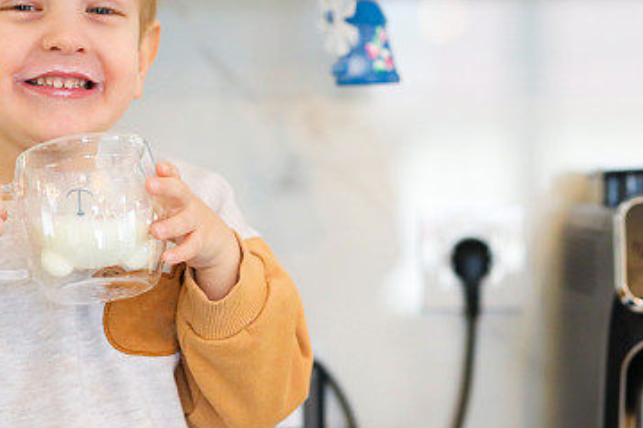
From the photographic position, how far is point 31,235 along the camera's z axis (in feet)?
2.64

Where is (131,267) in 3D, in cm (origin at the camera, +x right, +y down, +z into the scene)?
(-11, 3, 81)

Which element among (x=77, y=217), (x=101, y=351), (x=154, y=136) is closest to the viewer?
(x=77, y=217)

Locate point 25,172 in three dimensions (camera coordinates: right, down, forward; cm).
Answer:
(-17, -2, 80)

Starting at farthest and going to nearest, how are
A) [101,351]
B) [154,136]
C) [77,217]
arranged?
1. [154,136]
2. [101,351]
3. [77,217]

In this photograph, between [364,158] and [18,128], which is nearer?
[18,128]

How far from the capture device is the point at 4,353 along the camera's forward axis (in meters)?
0.94

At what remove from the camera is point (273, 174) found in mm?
1356

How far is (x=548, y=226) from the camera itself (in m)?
1.35

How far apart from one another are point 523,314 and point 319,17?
0.35 meters

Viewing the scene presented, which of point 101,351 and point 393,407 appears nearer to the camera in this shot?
point 101,351

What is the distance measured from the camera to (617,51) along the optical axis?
136cm

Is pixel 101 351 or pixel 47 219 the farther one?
pixel 101 351

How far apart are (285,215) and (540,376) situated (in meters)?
0.29

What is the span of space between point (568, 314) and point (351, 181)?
254 mm

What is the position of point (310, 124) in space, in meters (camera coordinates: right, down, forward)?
(-0.01, -0.09, 1.36)

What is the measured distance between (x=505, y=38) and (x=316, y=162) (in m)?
0.22

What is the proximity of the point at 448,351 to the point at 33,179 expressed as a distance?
2.13ft

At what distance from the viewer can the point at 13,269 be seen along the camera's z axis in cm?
84

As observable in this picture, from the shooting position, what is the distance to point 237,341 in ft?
2.84

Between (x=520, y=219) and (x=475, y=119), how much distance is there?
0.11m

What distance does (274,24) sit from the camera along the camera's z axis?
4.43 ft

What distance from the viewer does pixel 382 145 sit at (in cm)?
136
